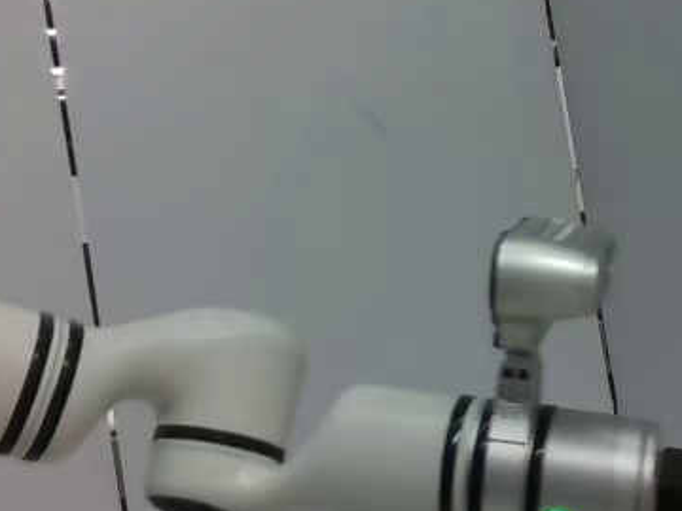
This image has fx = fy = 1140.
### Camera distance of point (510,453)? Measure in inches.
About 17.9 in

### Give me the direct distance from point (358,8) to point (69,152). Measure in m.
About 0.259 m

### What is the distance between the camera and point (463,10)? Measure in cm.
About 97.2 cm

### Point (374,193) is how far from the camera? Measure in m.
About 0.950 m

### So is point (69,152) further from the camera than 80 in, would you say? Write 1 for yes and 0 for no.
0

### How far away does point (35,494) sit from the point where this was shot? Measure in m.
About 0.886 m

